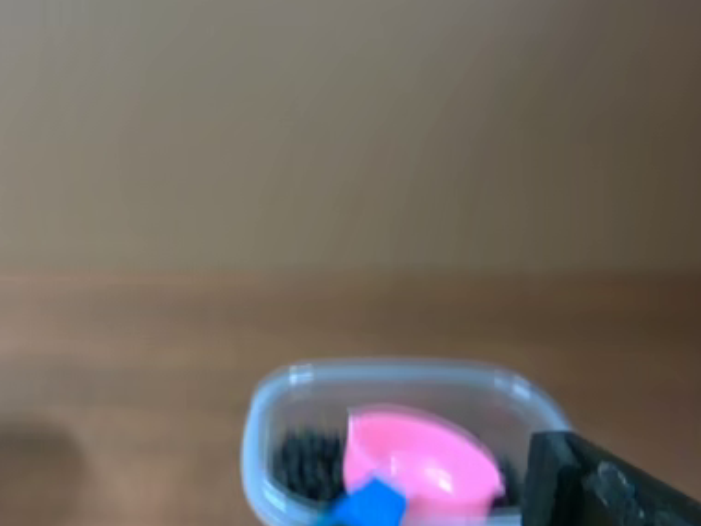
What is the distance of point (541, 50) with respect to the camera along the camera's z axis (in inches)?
23.09

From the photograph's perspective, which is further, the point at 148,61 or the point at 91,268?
the point at 91,268

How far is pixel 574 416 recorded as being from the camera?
45.3cm

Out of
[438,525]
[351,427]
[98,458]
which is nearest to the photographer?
[438,525]

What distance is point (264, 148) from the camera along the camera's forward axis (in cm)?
58.8

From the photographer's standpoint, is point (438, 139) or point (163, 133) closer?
point (163, 133)

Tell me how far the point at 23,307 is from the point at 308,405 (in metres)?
0.343

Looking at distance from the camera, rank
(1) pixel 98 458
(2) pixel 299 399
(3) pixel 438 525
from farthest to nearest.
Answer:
1. (1) pixel 98 458
2. (2) pixel 299 399
3. (3) pixel 438 525

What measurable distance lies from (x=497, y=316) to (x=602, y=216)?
0.178 meters

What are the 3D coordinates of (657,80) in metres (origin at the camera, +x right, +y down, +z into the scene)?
(0.287, -0.175, 0.613)

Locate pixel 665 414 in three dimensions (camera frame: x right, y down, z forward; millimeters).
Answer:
(217, 106, 465)

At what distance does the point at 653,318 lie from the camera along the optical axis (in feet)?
1.962

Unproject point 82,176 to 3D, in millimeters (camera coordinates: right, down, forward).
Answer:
(-274, -89, 575)

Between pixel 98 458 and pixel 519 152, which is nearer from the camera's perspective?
pixel 98 458

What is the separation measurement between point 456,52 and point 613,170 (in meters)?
0.204

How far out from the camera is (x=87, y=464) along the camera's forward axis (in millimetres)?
361

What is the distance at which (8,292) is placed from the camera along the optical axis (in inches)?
21.82

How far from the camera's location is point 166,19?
528 millimetres

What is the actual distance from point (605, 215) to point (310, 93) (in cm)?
33.1

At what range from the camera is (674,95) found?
62.1cm

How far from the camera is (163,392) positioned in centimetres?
43.5

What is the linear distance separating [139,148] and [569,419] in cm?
44.1

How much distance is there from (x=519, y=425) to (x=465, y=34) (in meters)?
0.376
